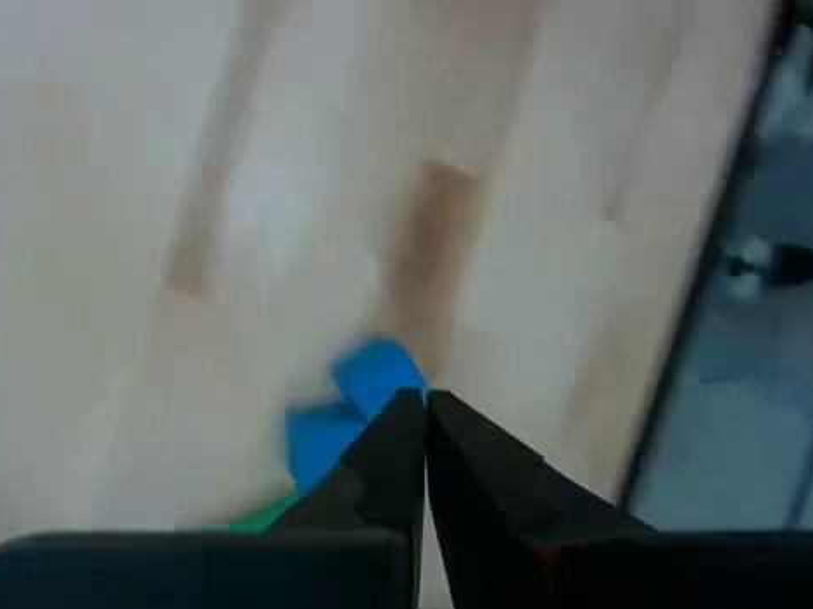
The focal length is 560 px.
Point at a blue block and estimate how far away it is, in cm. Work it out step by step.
Position in the image: (373, 371)
Edge pixels: (345, 396), (409, 358)
Span in pixels = sqrt((409 - 345)^2 + (396 - 358)^2) = 74 px
Actual span: about 3.5 cm
Depth = focal length * actual span / span in pixels = 560 * 3.5 / 74 = 26.5 cm
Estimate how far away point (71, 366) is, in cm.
22.3
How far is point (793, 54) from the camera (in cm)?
33.7
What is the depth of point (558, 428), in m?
0.326
